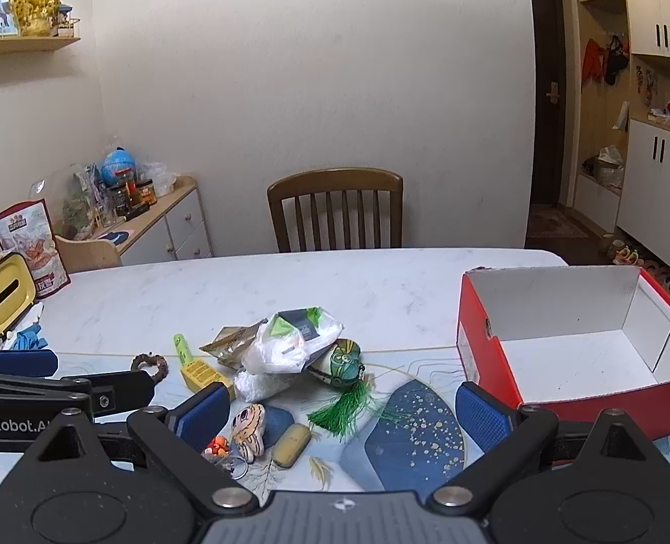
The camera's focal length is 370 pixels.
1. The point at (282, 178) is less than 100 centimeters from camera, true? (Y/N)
N.
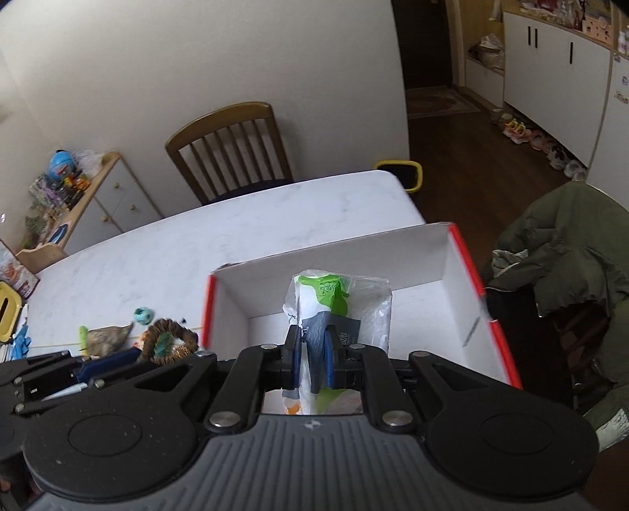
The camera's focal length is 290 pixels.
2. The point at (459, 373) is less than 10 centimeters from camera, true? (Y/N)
Y.
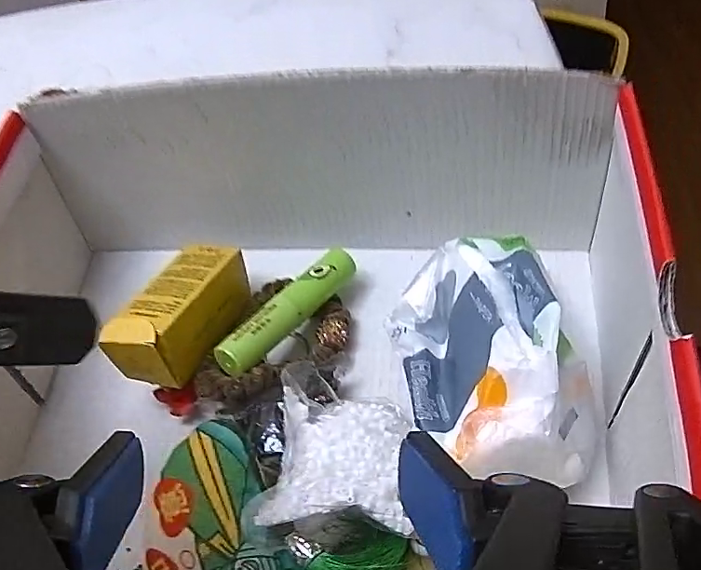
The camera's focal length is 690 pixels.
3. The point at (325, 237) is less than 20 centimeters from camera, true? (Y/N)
N.
